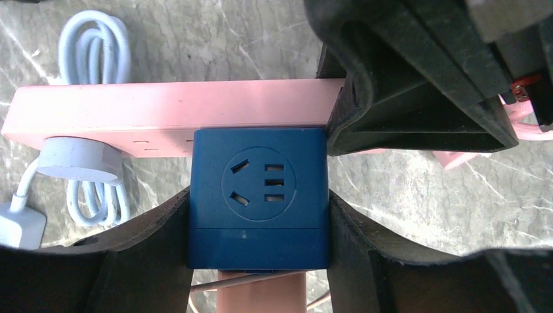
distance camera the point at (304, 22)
0.22 m

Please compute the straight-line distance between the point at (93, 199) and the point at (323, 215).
0.24 m

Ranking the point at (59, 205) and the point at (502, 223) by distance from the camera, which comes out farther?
the point at (59, 205)

